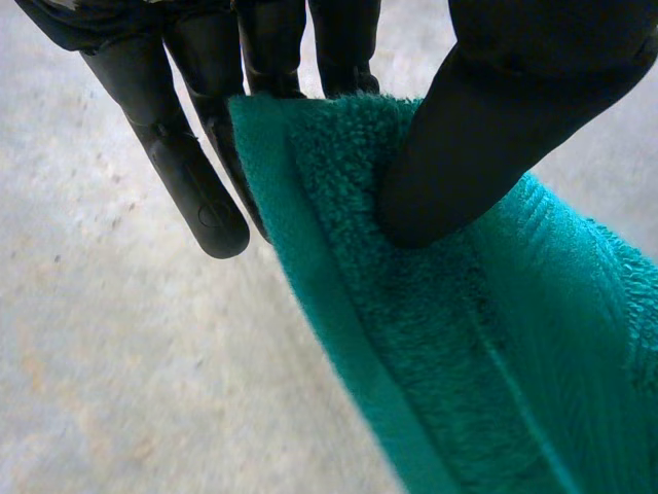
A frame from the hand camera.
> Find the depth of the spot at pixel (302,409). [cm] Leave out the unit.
66.0
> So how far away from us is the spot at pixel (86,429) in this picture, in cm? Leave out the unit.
57.6
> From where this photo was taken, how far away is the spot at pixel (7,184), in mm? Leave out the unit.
666
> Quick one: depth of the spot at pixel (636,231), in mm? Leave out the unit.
985
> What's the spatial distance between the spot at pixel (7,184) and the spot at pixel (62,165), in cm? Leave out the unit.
8.6
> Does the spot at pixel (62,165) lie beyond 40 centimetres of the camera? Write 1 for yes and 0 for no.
1
